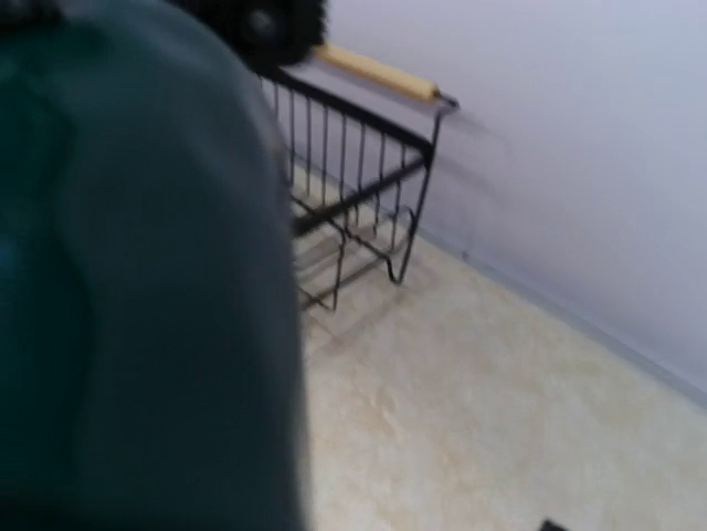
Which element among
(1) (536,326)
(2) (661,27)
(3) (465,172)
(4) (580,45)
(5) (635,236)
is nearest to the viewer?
(2) (661,27)

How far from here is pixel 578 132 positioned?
1.575 ft

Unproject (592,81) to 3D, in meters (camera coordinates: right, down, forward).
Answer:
(0.211, -0.159, 0.449)

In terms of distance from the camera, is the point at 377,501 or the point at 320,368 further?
the point at 320,368

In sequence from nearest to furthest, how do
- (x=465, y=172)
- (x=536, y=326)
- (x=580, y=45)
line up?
(x=580, y=45) → (x=536, y=326) → (x=465, y=172)

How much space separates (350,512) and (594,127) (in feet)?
1.241

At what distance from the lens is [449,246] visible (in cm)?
65.2

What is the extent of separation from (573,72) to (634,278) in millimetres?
202

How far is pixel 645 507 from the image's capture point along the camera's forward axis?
39.2 cm

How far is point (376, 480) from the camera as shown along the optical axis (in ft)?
1.329

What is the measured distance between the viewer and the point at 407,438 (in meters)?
0.435

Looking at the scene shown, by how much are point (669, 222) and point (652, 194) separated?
0.099 ft

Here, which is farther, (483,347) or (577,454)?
(483,347)

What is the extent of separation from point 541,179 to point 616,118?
10.0 cm

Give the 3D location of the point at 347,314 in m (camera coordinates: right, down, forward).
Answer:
(-0.001, 0.046, 0.536)

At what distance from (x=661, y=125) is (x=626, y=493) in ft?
0.985

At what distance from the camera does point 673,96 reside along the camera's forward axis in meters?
0.407

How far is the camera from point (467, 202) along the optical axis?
1.996 ft

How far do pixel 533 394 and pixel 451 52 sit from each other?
334 millimetres

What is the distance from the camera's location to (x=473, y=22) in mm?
501

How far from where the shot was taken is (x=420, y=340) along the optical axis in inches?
20.36

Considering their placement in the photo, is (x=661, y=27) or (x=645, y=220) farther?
(x=645, y=220)

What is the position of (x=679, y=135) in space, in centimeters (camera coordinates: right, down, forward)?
(27.3, -10.7, 41.7)
